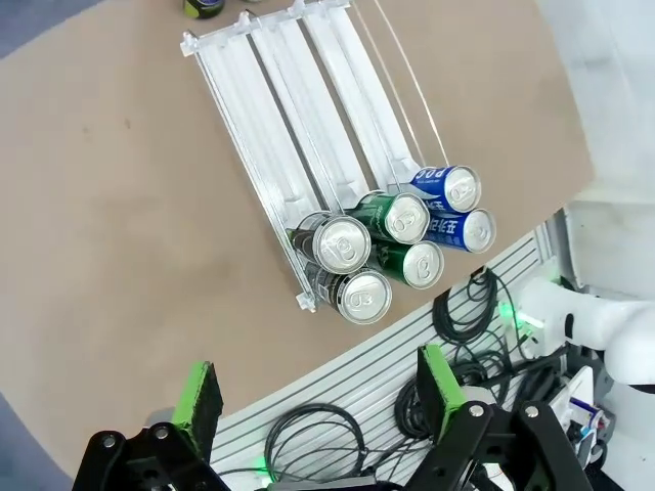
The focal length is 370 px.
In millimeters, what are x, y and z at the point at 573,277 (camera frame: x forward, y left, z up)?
(1871, -1477, -167)

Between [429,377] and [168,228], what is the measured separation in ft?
1.26

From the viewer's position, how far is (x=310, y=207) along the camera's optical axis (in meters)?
0.47

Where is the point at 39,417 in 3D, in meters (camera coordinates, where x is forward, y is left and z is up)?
(0.386, 0.421, -0.247)

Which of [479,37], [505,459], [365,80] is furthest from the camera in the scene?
[479,37]

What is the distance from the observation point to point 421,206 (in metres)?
0.37

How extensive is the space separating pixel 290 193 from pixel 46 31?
418mm

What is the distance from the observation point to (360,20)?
0.47m

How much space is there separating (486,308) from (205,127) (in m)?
0.68

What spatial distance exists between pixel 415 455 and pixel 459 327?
33.3cm

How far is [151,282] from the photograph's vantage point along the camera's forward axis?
16.72 inches

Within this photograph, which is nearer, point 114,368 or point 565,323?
point 114,368

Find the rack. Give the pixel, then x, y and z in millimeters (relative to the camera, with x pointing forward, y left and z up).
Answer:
(308, 134), at (456, 22, 146)

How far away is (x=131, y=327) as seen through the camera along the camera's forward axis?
1.384 ft

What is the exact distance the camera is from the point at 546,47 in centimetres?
59.4

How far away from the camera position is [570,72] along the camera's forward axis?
1.43 meters

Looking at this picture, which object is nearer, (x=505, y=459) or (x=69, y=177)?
(x=505, y=459)

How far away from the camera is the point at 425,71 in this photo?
1.666ft
